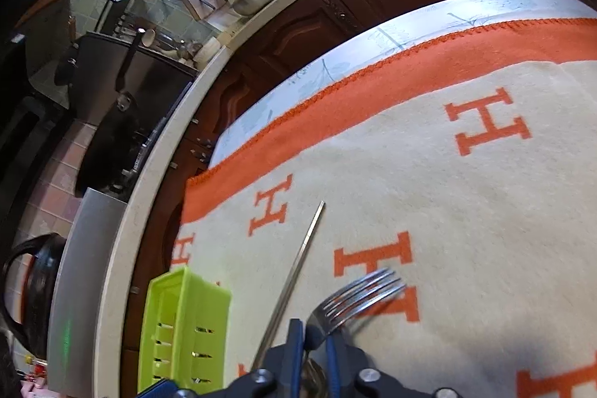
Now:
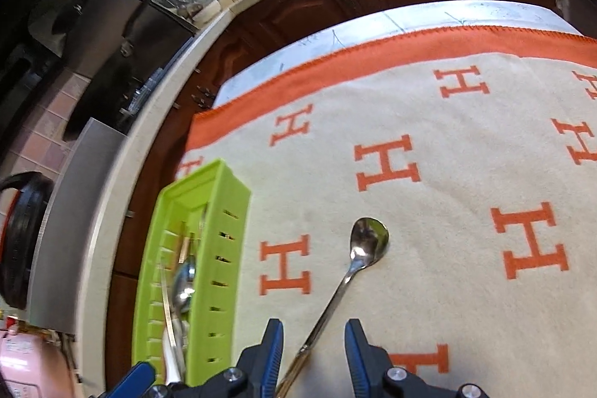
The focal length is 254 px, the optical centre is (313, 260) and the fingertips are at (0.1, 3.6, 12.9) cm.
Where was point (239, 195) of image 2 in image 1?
[214, 305]
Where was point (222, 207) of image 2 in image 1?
[193, 325]
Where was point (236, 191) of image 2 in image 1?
[210, 302]
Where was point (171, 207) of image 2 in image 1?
[162, 298]
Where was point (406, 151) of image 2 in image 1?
[402, 263]
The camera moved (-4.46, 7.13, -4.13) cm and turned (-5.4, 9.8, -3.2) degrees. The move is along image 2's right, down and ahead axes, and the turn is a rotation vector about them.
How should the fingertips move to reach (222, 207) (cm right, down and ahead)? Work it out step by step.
Match in image 1: (193, 325)
Lens distortion: too large to triangulate
Depth ≈ 19.5 cm
Right of the camera ≈ -7.4 cm
Down from the camera ≈ -4.3 cm
From the fingertips = (right, down, depth) - fingertips = (-7.4, -4.3, 19.5) - (0.1, 3.6, 12.9) = (-7.5, -7.9, 6.6) cm
Between the fingers? no
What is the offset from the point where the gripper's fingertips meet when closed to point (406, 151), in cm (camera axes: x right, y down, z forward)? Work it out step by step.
Match in image 1: (402, 263)
Lens distortion: too large to triangulate
Depth ≈ 16.3 cm
Right of the camera ≈ 6.7 cm
Down from the camera ≈ -7.9 cm
From the fingertips = (right, down, depth) - fingertips = (6.7, -7.9, 16.3) - (0.1, 3.6, 12.9) = (6.6, -11.5, 3.4) cm
Between the fingers? no
